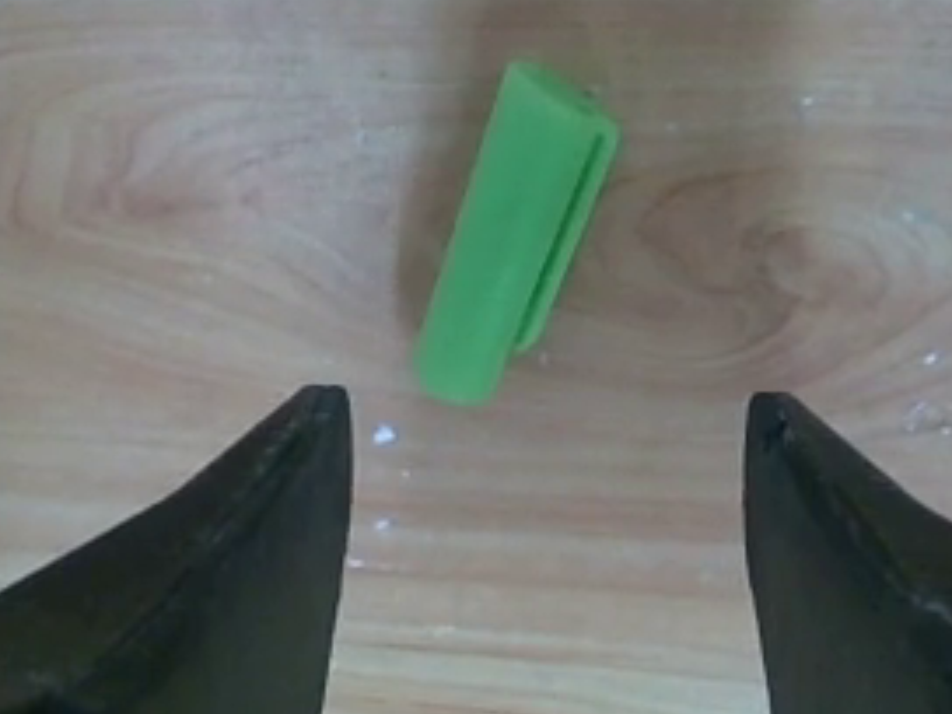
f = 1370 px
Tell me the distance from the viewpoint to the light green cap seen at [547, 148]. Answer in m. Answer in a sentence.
Judging by eye, the light green cap seen at [547, 148] is 0.150 meters from the camera.
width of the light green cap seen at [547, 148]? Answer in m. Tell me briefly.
The light green cap seen at [547, 148] measures 0.015 meters across.
